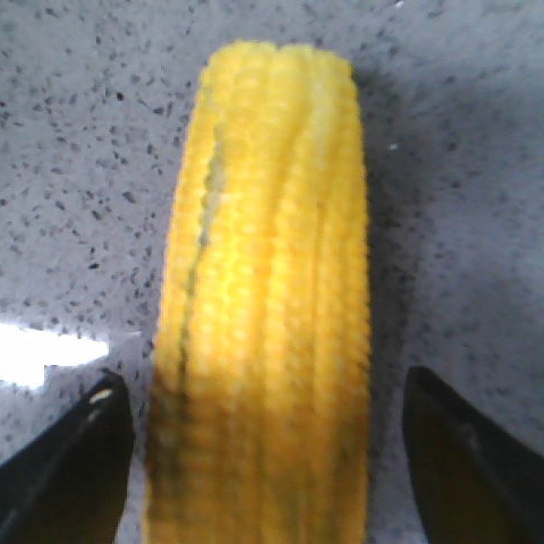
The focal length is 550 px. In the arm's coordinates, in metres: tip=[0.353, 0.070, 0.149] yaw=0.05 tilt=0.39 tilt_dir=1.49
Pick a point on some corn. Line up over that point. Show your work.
Corn: at (257, 447)
Where the gripper would land: (267, 410)
Offset right in the picture ≈ -0.003 m
Offset up in the picture ≈ -0.004 m
Picture right, in the arm's axes = (cos(yaw), sin(yaw)) = (cos(0.05), sin(0.05)) = (0.999, 0.050)
Picture up, in the arm's axes = (-sin(yaw), cos(yaw)) = (-0.050, 0.999)
Move = offset right · picture right + offset up · picture up = -0.003 · (0.999, 0.050) + (-0.004) · (-0.050, 0.999) = (-0.003, -0.004) m
New position = tip + move = (0.353, 0.070) + (-0.003, -0.004) = (0.350, 0.066) m
Length of the move = √((-0.003)² + (-0.004)²) = 0.005 m
Lined up to begin with (within 0.02 m)? 0.005 < 0.02, so yes
